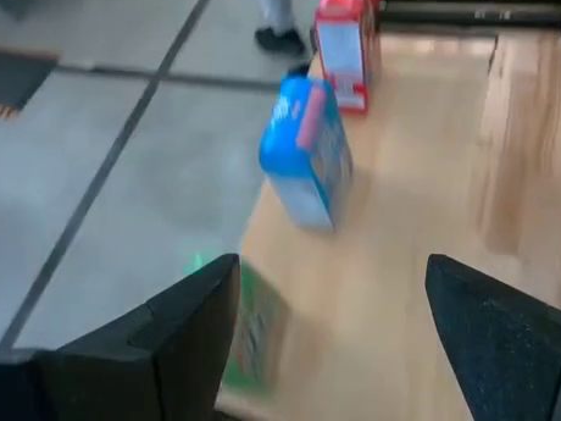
In the wrist image, what vertical offset does the green box at (251,330) have from the end effector's pointing axis? (Unit: cm) Number only. Count down as positive.
+11.2
How big is the sideways gap from the hand to the blue box at (306,153), and which way? (Unit: cm) Number only. Use signs: + is right.
-0.8
Let me know the depth of the green box at (251,330). (Unit: cm) Number only.
26.2
Should the hand be moved left or right to match up with the green box at (251,330)?
left
Let me know the depth of the blue box at (306,153). (Unit: cm) Number only.
26.6
